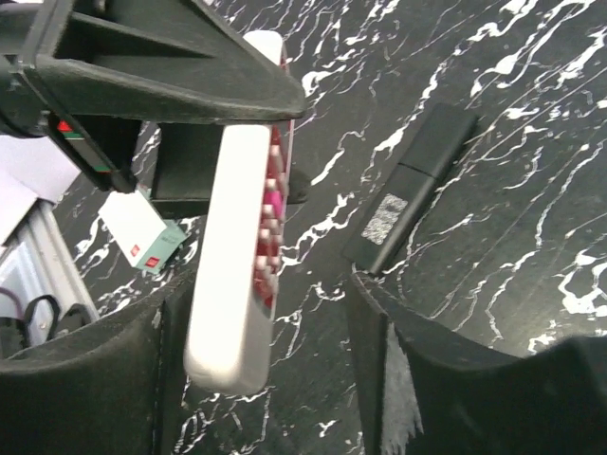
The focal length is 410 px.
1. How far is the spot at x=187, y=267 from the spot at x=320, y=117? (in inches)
8.2 in.
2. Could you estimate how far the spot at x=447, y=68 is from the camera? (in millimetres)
369 mm.
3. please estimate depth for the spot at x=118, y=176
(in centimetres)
17.6 cm.
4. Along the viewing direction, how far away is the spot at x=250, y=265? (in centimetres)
12.0 cm.
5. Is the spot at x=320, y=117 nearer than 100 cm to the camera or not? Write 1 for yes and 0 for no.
1
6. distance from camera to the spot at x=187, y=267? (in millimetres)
433 mm.
